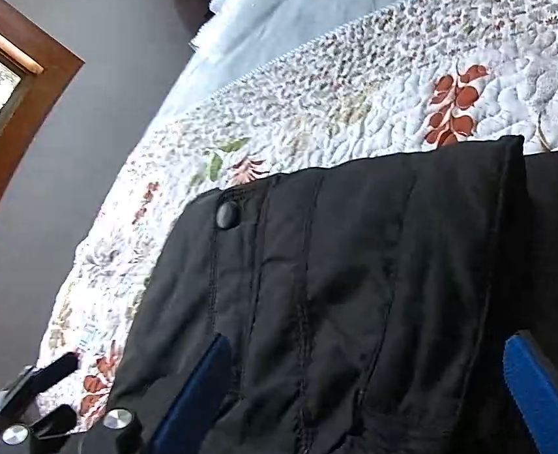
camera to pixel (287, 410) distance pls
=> It's roughly 16.5 centimeters from the lens.
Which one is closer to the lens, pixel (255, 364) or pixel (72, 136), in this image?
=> Pixel (255, 364).
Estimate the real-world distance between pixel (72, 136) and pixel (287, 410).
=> About 174.7 centimeters apart.
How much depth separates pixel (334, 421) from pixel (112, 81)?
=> 153.8 centimeters behind.
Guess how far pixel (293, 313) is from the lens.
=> Close to 18.5 centimeters.
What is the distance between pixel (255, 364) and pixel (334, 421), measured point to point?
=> Approximately 5.9 centimeters.
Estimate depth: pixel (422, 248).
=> Roughly 14.5 centimeters.
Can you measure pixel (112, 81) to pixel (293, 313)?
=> The distance is about 184.3 centimeters.
